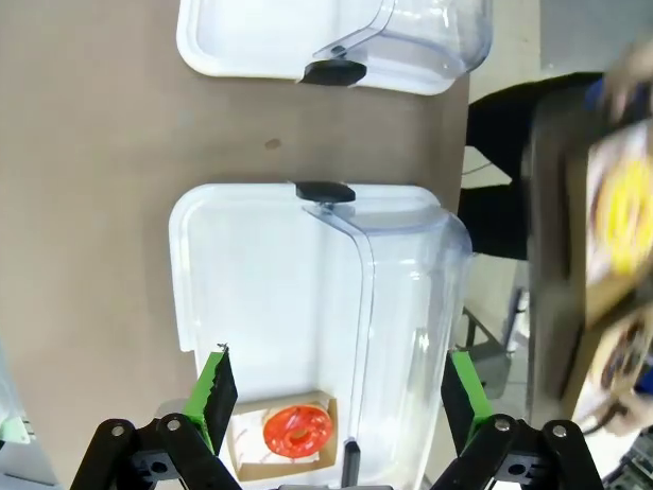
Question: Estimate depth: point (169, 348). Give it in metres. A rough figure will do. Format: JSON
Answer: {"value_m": 0.41}

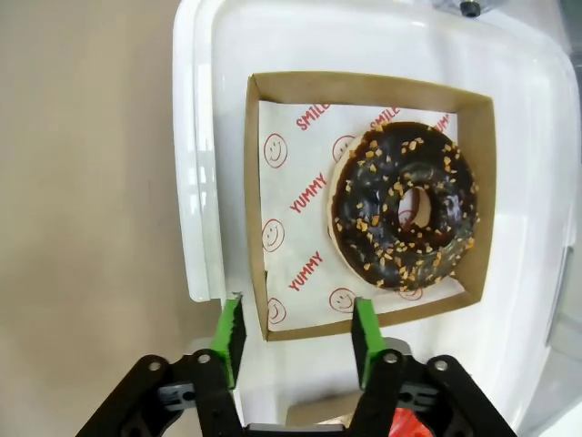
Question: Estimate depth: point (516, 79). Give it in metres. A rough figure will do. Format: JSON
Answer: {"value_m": 0.19}

